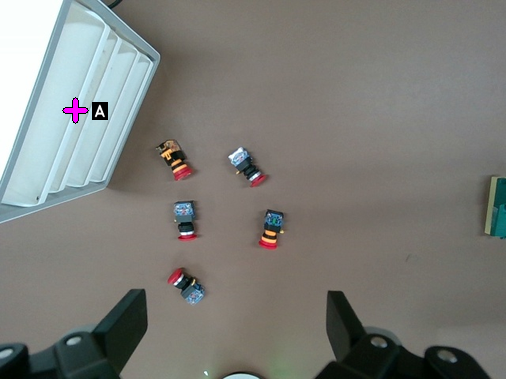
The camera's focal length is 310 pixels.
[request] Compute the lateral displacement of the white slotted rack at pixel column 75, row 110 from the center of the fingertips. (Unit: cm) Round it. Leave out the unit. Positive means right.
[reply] -23
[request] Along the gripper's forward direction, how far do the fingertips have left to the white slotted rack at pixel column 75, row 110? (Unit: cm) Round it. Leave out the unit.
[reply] 26
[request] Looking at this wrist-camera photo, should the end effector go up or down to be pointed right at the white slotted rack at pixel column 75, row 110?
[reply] up
